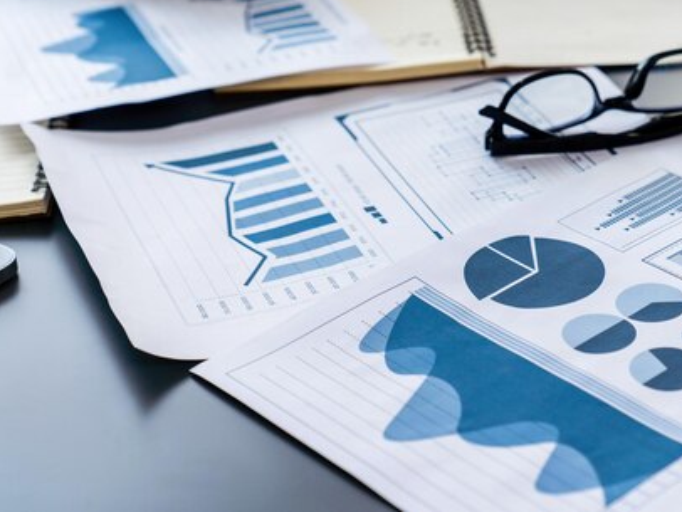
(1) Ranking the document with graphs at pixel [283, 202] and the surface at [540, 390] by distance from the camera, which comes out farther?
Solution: the document with graphs at pixel [283, 202]
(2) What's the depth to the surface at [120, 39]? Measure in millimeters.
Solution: approximately 1067mm
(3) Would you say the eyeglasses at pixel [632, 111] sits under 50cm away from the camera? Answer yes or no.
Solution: no
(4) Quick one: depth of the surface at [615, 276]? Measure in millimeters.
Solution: approximately 855mm
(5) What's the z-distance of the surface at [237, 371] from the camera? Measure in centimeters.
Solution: approximately 82.0cm
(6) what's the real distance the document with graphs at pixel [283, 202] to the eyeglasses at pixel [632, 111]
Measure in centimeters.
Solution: approximately 18.4cm
